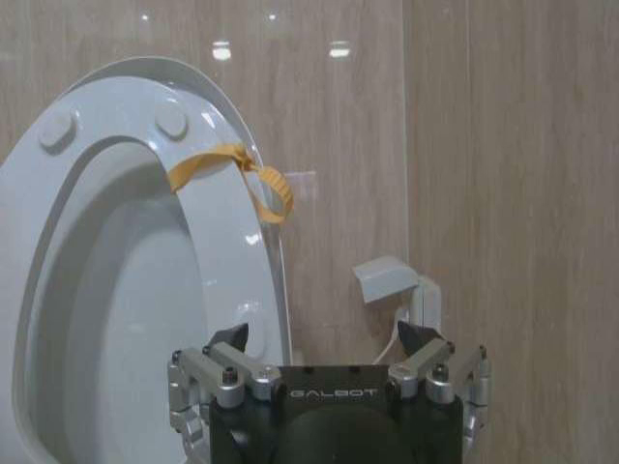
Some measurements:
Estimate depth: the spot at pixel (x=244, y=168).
365mm from the camera.
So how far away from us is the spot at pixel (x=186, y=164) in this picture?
It's 351mm away.
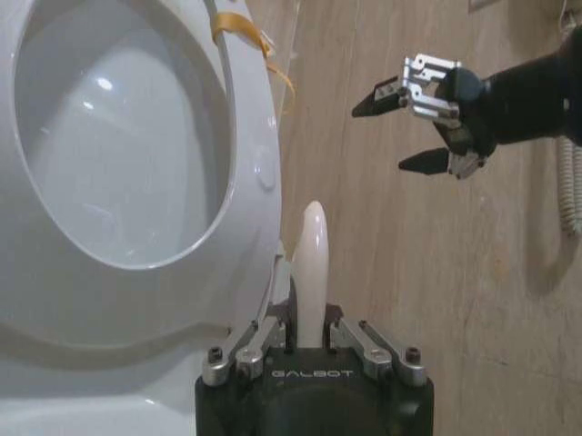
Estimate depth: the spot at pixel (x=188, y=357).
366mm from the camera.
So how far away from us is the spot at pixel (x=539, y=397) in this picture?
It's 431mm away.
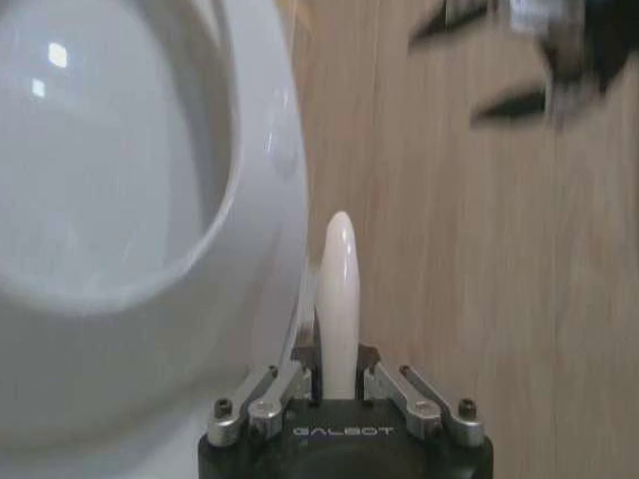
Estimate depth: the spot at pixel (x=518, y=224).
521mm from the camera.
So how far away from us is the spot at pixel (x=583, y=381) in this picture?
It's 445mm away.
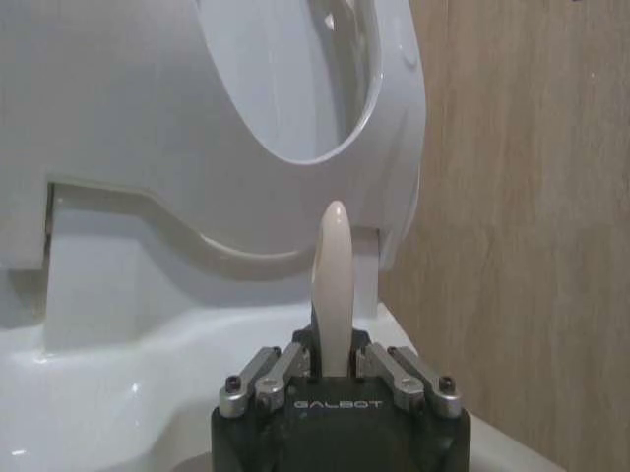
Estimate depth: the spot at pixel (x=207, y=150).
237mm from the camera.
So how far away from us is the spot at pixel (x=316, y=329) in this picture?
It's 170mm away.
